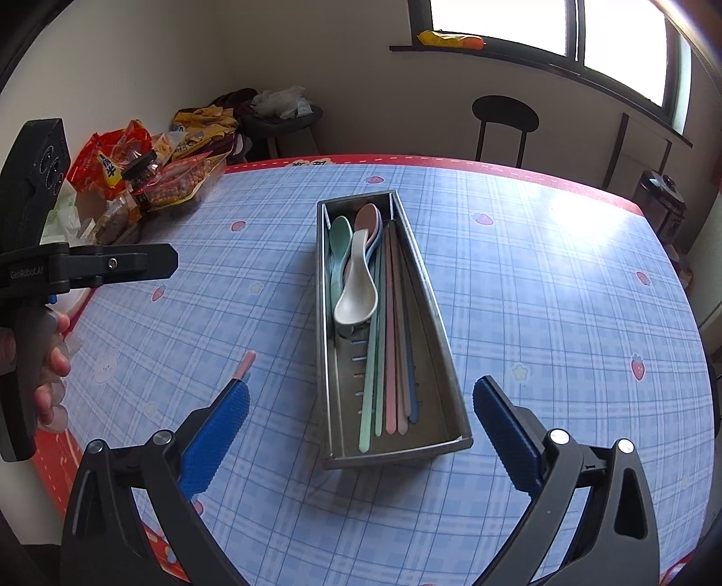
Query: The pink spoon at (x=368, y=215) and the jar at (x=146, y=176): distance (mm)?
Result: 491 millimeters
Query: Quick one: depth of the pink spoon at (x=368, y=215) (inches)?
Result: 12.2 inches
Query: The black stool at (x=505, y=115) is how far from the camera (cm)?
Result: 70.9 centimeters
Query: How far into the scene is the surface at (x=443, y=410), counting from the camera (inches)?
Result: 7.9 inches
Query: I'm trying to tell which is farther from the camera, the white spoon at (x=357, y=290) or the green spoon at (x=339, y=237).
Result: The green spoon
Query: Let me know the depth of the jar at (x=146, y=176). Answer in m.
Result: 0.408 meters
